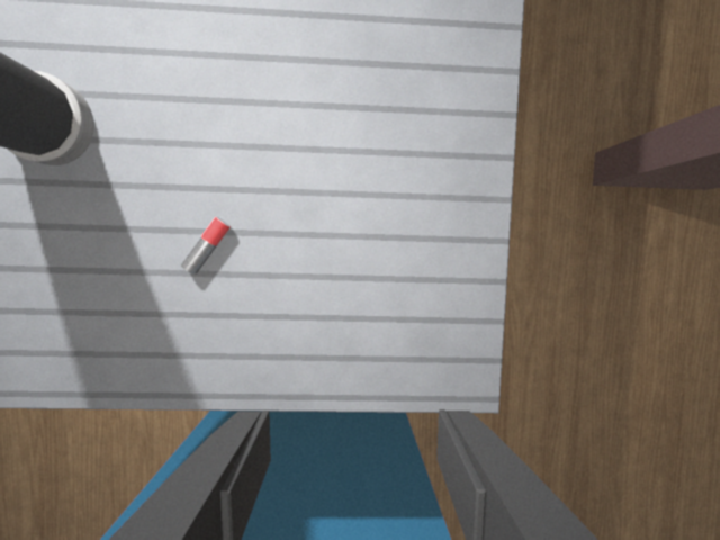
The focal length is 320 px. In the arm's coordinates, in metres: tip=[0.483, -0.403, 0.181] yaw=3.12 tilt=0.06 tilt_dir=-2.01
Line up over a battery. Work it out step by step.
Battery: pixel (205, 245)
Spot straight below the gripper: (349, 300)
Error right in the picture ≈ -0.154 m
Error up in the picture ≈ 0.063 m
Picture right, in the arm's axes = (cos(yaw), sin(yaw)) = (cos(3.12), sin(3.12)) = (-1.000, 0.022)
Picture up, in the arm's axes = (-sin(yaw), cos(yaw)) = (-0.022, -1.000)
Move = error right × picture right + error up × picture up = -0.154 × (-1.000, 0.022) + 0.063 × (-0.022, -1.000) = (0.153, -0.066) m
Goal = tip + move = (0.483, -0.403) + (0.153, -0.066) = (0.636, -0.469) m
Length of the move = √(0.153² + (-0.066)²) = 0.167 m
Lined up before the move (within 0.02 m)? 0.167 ≥ 0.02, so no
